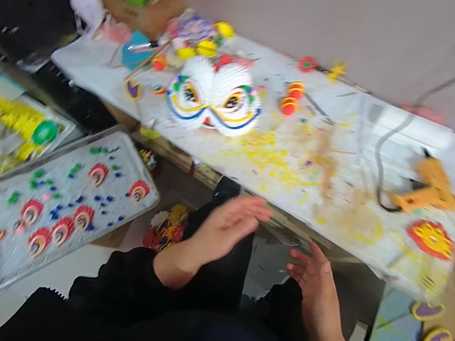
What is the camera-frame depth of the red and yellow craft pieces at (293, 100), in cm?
58.3
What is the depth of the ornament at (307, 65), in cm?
63.5
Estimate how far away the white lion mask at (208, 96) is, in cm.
50.9
